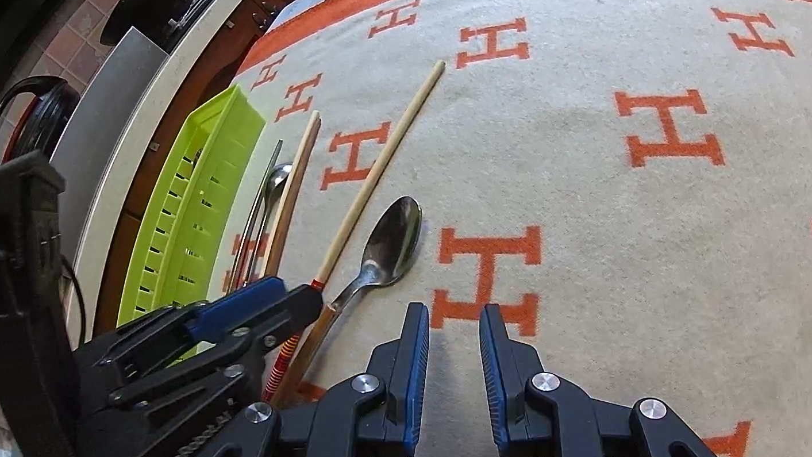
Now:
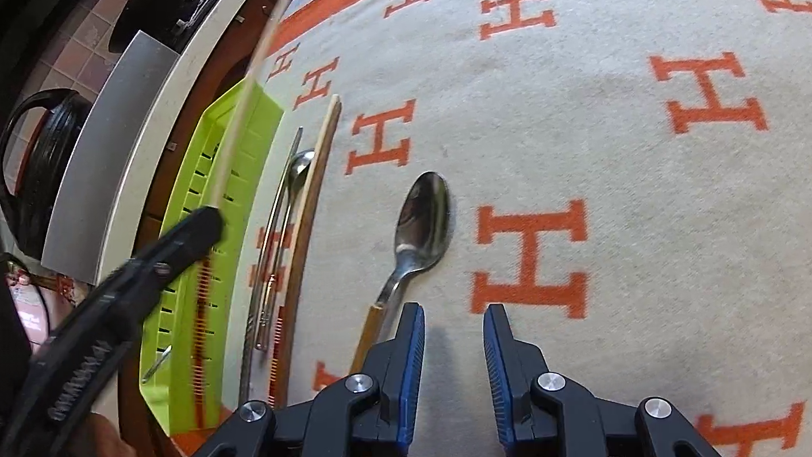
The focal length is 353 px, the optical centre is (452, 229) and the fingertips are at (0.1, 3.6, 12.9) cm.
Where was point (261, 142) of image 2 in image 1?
[242, 151]
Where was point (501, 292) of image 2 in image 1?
[459, 309]
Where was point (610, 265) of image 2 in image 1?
[561, 288]
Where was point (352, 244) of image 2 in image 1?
[323, 257]
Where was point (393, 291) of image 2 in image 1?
[349, 302]
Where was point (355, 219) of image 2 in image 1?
[327, 233]
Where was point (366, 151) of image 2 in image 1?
[341, 169]
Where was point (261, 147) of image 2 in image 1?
[242, 156]
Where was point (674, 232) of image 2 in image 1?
[624, 259]
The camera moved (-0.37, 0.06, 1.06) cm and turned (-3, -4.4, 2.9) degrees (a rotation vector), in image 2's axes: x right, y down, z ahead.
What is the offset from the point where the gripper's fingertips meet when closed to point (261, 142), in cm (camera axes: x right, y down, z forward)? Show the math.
In image 1: (242, 151)
Lens distortion: too large to triangulate
Depth by eye ≈ 26.1 cm
Right of the camera ≈ -16.2 cm
Down from the camera ≈ -7.4 cm
Offset = (right, down, depth) − fingertips = (-16.2, -7.4, 26.1) − (0.1, 3.6, 12.9) = (-16.3, -11.0, 13.2) cm
Between the fingers? no
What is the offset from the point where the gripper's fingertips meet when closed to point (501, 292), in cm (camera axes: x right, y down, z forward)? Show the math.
In image 1: (459, 309)
Lens distortion: too large to triangulate
Depth by eye ≈ 13.6 cm
Right of the camera = (x − centre x) × depth / focal length = (501 − 452) × 13.6 / 353 = 1.9 cm
Down from the camera = (y − centre y) × depth / focal length = (292 − 229) × 13.6 / 353 = 2.4 cm
Offset = (right, down, depth) − fingertips = (1.9, 2.4, 13.6) − (0.1, 3.6, 12.9) = (1.8, -1.2, 0.7) cm
Between the fingers? maybe
